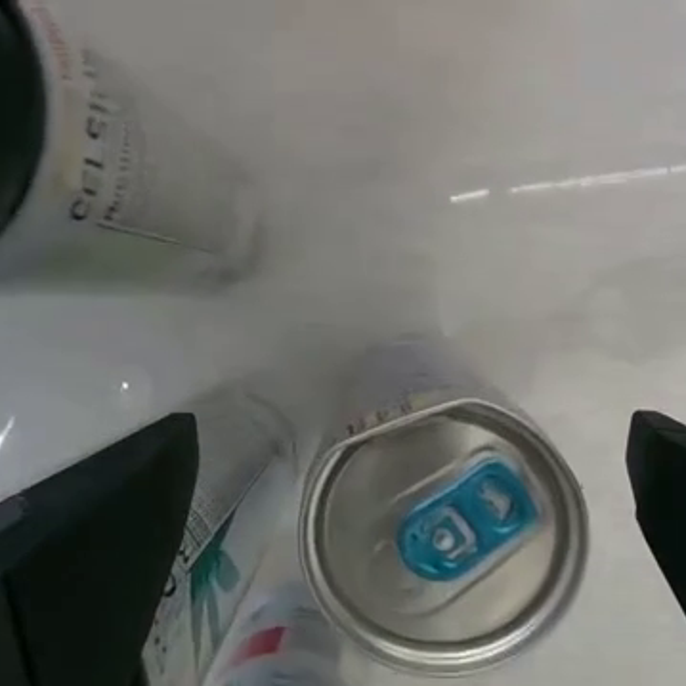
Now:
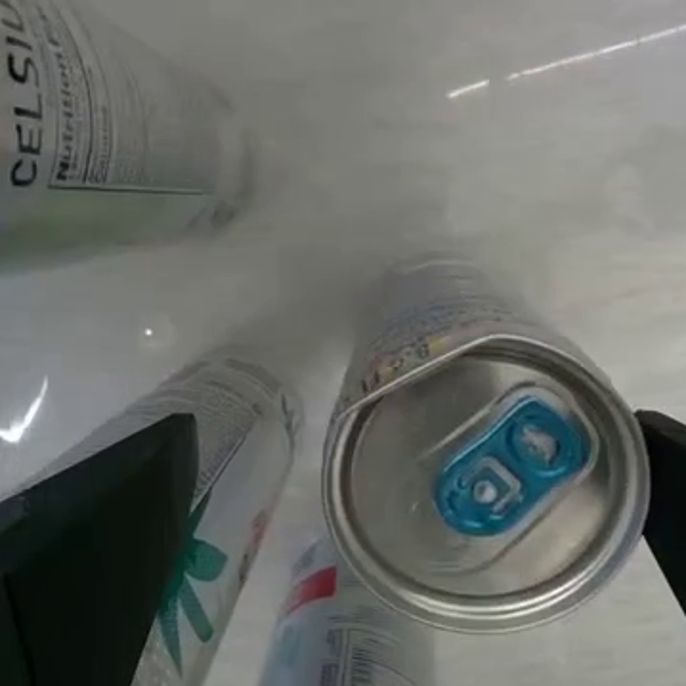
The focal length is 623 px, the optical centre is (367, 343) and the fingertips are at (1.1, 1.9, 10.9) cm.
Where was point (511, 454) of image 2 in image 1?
[470, 508]
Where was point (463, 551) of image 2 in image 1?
[416, 594]
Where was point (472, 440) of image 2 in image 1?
[437, 490]
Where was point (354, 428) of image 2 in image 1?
[335, 466]
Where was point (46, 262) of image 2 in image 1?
[73, 289]
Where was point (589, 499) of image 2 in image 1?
[534, 558]
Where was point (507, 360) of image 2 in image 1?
[476, 424]
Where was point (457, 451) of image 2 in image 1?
[423, 499]
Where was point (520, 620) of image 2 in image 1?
[466, 665]
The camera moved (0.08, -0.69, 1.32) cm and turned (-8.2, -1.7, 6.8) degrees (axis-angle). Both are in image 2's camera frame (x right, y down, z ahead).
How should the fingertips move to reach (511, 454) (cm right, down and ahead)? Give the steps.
Match in image 1: (470, 508)
Lens distortion: small
Corrected for the turn = (470, 508) rotated by (8.2, 1.7, -6.8) degrees = (499, 402)
Shift in y = 402 − 454 = -52 px
Pixels from centre = 402 − 343 = 59 px
Depth = (focal length × move down − pixels from centre × move ahead) ÷ shift = (623 × (-0.69) − 59 × 1.32) ÷ (-52) = (-429.87 − 77.88) ÷ (-52) = -507.75 ÷ (-52) = 9.8 cm
Right of the camera = (x − centre x) × depth ÷ focal length = (511 − 367) × 9.8 ÷ 623 = 2.3 cm
Down from the camera = (y − centre y) × depth ÷ focal length = (454 − 343) × 9.8 ÷ 623 = 1.7 cm
Offset = (right, down, depth) − fingertips = (2.3, 1.7, 9.8) − (1.1, 1.9, 10.9) = (1.2, -0.2, -1.1) cm
If I closed now, would that point be between the fingertips? yes
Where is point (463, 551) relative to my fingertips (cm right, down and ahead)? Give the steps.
Match in image 1: (416, 594)
Lens distortion: small
Corrected for the turn = (416, 594) rotated by (8.2, 1.7, -6.8) degrees = (455, 488)
Shift in y = 488 − 551 = -63 px
Pixels from centre = 488 − 343 = 145 px
Depth = (focal length × move down − pixels from centre × move ahead) ÷ shift = (623 × (-0.69) − 145 × 1.32) ÷ (-63) = (-429.87 − 191.4) ÷ (-63) = -621.27 ÷ (-63) = 9.9 cm
Right of the camera = (x − centre x) × depth ÷ focal length = (463 − 367) × 9.9 ÷ 623 = 1.5 cm
Down from the camera = (y − centre y) × depth ÷ focal length = (551 − 343) × 9.9 ÷ 623 = 3.3 cm
Offset = (right, down, depth) − fingertips = (1.5, 3.3, 9.9) − (1.1, 1.9, 10.9) = (0.4, 1.4, -1.0) cm
If I closed now, would that point be between the fingertips? yes
